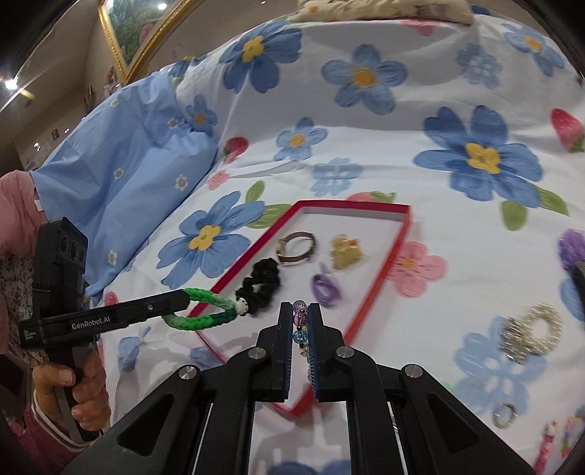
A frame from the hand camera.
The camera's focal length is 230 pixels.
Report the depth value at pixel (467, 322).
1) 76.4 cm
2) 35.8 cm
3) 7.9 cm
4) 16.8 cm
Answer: 4
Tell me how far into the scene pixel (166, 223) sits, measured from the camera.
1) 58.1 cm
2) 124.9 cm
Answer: 1
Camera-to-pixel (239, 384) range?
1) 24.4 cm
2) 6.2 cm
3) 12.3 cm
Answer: 2
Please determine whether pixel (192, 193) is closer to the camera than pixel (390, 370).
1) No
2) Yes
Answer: 1
